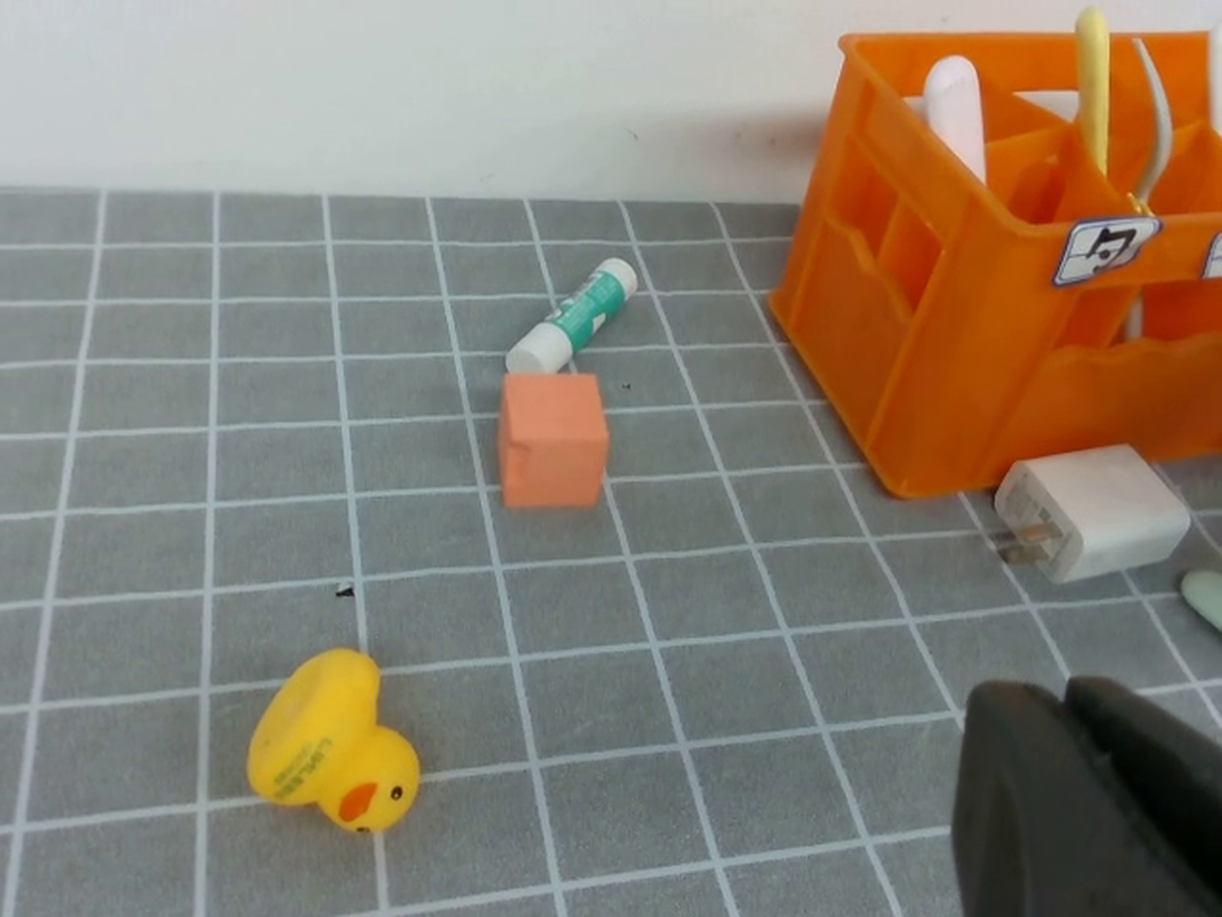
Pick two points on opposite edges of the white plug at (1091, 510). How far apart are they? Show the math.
True size ≈ 5.1 cm
Edges: (1082, 451), (1102, 573)
Apparent size = √((1102 - 1082)² + (573 - 451)²) = 124 px
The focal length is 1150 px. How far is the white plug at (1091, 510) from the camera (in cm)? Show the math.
Distance = focal length · true size / apparent size = 1150 · 5.1 / 124 = 47.3 cm
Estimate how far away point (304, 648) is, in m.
0.400
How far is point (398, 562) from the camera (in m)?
0.432
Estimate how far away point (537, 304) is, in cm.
55.8
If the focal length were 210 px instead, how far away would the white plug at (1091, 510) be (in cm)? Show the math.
Distance = focal length · true size / apparent size = 210 · 5.1 / 124 = 8.6 cm
